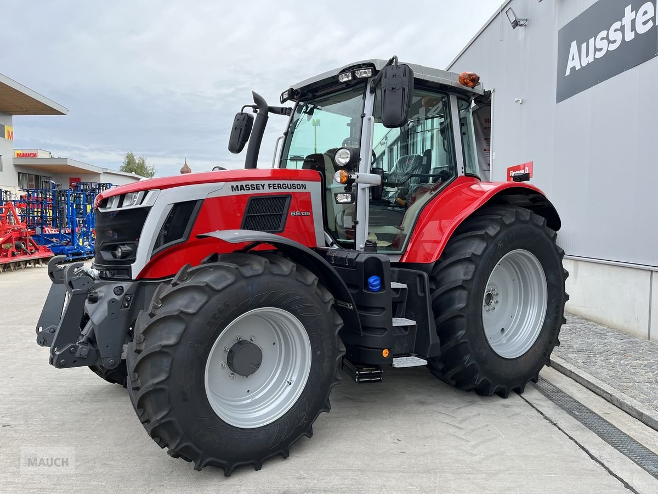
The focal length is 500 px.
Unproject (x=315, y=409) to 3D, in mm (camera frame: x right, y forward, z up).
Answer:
(-82, 3018, -987)

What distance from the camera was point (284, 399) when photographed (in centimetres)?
302

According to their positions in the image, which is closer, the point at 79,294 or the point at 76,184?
the point at 79,294

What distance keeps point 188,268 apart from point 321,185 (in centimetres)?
128

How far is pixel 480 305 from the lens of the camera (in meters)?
3.63

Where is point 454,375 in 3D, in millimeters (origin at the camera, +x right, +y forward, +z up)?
(943, 3725, -959)

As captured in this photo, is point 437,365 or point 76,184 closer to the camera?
point 437,365

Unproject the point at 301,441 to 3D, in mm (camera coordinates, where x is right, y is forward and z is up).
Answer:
(-176, 3156, -1231)

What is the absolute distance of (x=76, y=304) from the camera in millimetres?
3129

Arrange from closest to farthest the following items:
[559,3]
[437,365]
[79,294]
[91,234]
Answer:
[79,294] → [437,365] → [559,3] → [91,234]

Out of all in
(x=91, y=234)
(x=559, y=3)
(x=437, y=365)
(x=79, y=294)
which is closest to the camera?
(x=79, y=294)

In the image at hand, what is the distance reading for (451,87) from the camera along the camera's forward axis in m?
4.13

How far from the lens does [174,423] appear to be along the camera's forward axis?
2539 mm

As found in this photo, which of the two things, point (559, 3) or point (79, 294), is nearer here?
point (79, 294)

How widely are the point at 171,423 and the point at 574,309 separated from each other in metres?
5.88

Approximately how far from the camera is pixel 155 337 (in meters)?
2.58

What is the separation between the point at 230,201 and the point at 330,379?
4.31 feet

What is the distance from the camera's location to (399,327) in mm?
3510

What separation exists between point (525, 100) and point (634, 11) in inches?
112

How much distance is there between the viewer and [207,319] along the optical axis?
8.66 feet

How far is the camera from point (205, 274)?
2.76 metres

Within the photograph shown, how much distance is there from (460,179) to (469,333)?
135 centimetres

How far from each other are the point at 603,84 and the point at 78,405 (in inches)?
260
